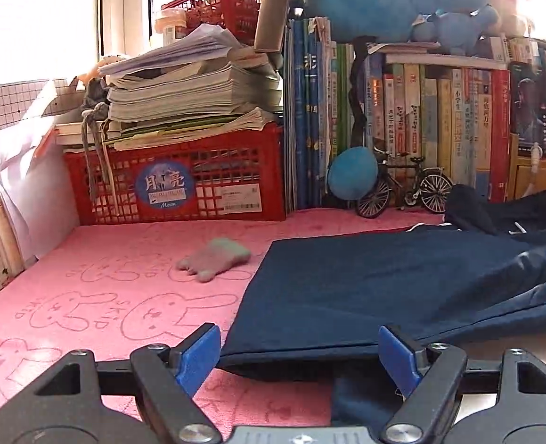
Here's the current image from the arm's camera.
> How much deeper does the point at (491,116) sit in the image than the pink bed at (115,289) (centimeters)? Round it.
11
> Which is nearer to the camera, would you say: the point at (374,196) or the point at (244,370)?
point at (244,370)
> What's the range from the camera to the point at (85,148) (centimeters)? Round it.
47
